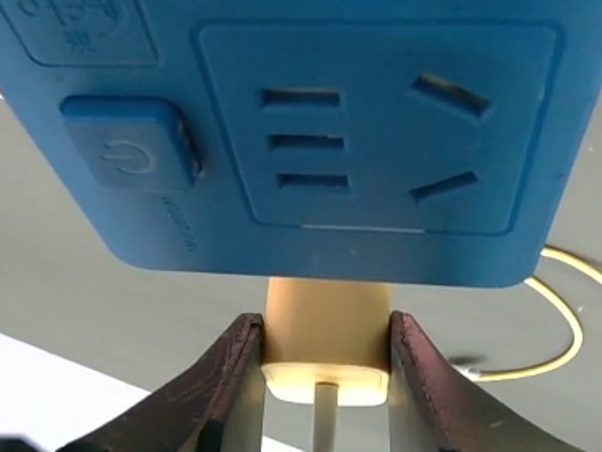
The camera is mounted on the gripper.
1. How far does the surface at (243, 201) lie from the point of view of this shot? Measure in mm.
88
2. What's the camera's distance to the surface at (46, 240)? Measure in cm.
36.5
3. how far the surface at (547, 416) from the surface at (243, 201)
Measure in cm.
31.1
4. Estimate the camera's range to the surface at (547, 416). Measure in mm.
342
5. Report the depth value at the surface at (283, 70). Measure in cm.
6.9
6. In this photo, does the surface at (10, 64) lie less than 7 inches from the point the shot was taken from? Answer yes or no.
Yes.
